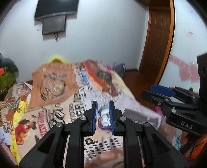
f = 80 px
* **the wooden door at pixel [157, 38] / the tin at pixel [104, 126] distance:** 2001 millimeters
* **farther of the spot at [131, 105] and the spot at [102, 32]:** the spot at [102, 32]
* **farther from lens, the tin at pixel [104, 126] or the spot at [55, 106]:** the spot at [55, 106]
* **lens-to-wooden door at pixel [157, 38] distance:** 1294 millimeters
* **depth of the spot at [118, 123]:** 74 millimeters
